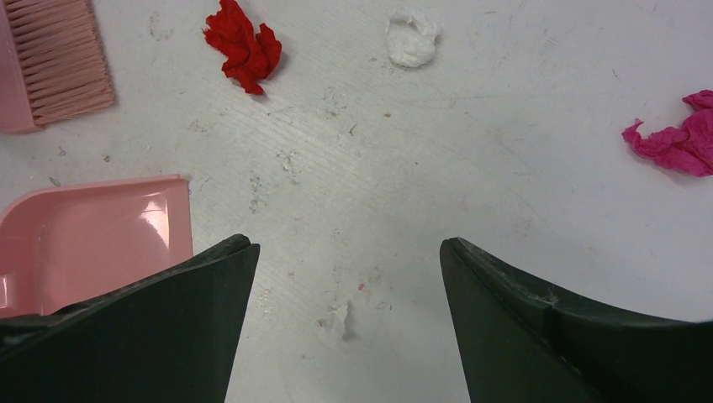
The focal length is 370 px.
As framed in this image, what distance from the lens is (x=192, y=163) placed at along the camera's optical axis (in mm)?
281

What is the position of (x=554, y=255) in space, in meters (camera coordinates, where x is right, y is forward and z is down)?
(0.149, 0.270, 0.041)

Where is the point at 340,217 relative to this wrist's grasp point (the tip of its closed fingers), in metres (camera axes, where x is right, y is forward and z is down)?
(-0.007, 0.126, -0.005)

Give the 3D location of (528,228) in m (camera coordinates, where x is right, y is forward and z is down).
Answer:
(0.130, 0.272, 0.021)

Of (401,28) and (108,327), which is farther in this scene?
(401,28)

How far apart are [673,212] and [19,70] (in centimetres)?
51.5

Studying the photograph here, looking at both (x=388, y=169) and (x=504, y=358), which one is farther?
(x=388, y=169)

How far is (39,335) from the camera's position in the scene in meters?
0.049

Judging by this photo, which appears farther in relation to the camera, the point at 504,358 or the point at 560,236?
the point at 560,236

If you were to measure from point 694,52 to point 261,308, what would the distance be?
0.383 meters

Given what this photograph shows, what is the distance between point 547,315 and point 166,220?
0.275m

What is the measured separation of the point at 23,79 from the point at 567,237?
1.433 feet

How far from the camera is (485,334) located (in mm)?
102

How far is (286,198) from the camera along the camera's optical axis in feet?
0.911

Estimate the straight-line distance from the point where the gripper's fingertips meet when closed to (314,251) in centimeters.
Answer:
12.9

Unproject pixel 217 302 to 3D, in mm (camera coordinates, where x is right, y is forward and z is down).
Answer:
(-42, 111, 31)

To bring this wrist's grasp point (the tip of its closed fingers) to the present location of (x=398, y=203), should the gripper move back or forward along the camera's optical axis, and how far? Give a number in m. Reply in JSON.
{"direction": "forward", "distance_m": 0.126}

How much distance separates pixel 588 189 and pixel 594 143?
0.118 ft

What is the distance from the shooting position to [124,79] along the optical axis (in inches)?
11.30

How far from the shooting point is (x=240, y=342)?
10.67 inches

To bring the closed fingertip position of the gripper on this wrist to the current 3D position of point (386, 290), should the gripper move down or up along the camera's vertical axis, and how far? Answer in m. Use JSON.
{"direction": "down", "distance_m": 0.049}

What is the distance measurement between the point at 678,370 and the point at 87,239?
33.9 centimetres

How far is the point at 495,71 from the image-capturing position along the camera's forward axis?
28.0 cm

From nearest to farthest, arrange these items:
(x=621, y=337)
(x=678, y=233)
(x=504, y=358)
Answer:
(x=621, y=337), (x=504, y=358), (x=678, y=233)

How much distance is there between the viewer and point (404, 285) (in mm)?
271

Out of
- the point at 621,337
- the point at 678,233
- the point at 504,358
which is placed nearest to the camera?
the point at 621,337

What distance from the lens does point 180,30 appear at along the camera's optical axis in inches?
11.36
